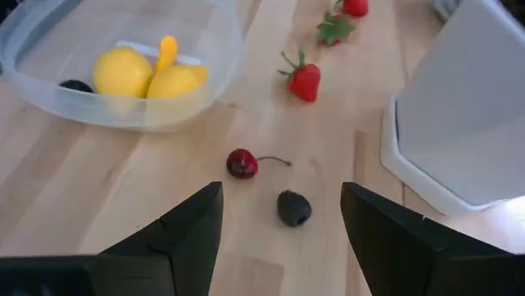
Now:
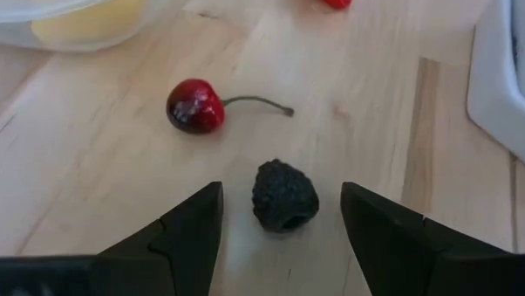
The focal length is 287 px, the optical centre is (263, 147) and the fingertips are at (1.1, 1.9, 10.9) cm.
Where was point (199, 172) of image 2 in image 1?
[244, 199]
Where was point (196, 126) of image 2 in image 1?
[243, 174]
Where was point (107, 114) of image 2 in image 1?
[186, 170]
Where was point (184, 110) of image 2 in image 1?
[236, 166]
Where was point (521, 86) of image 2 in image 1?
[400, 150]
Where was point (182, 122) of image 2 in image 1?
[236, 172]
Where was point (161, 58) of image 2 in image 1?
[211, 133]
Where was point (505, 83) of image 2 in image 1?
[393, 149]
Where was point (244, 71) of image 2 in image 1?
[261, 141]
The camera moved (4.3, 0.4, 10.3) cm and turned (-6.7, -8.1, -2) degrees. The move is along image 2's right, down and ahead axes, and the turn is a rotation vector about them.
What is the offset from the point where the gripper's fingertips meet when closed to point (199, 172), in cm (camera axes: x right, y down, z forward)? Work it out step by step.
Match in image 1: (244, 199)
Lens distortion: small
Corrected for the turn = (244, 199) rotated by (6.7, 8.1, 2) degrees = (283, 165)
Disparity in x = 283 - 199 = 84 px
Pixels from centre = 283 - 263 = 20 px
Depth = (focal length · move right - pixels from centre · move ahead) / disparity = (287 · 4.3 - 20 · 10.3) / 84 = (1234.1 - 206) / 84 = 1028.1 / 84 = 12.2 cm
Right of the camera = (x - centre x) · depth / focal length = (199 - 263) · 12.2 / 287 = -2.7 cm
Down from the camera = (y - centre y) · depth / focal length = (172 - 147) · 12.2 / 287 = 1.1 cm
From the fingertips = (right, down, depth) - fingertips = (-2.7, 1.1, 12.2) - (1.1, 1.9, 10.9) = (-3.8, -0.8, 1.3) cm
Is that point where the fingertips would close? maybe
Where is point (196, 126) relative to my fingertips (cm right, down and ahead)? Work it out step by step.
Match in image 1: (243, 174)
Lens distortion: small
Corrected for the turn = (243, 174) rotated by (6.7, 8.1, 2) degrees = (283, 140)
Disparity in x = 283 - 196 = 87 px
Pixels from centre = 283 - 263 = 20 px
Depth = (focal length · move right - pixels from centre · move ahead) / disparity = (287 · 4.3 - 20 · 10.3) / 87 = (1234.1 - 206) / 87 = 1028.1 / 87 = 11.8 cm
Right of the camera = (x - centre x) · depth / focal length = (196 - 263) · 11.8 / 287 = -2.8 cm
Down from the camera = (y - centre y) · depth / focal length = (126 - 147) · 11.8 / 287 = -0.9 cm
From the fingertips = (right, down, depth) - fingertips = (-2.8, -0.9, 11.8) - (1.1, 1.9, 10.9) = (-3.9, -2.8, 0.9) cm
Is that point where the fingertips would close? no
